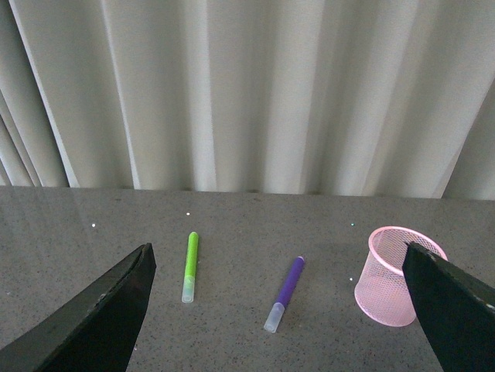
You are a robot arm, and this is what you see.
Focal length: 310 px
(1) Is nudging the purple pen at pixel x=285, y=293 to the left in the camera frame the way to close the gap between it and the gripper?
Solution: Yes.
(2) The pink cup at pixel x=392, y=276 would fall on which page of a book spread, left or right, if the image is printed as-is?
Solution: Right.
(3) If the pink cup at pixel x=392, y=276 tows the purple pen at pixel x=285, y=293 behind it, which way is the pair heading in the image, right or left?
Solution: Right.
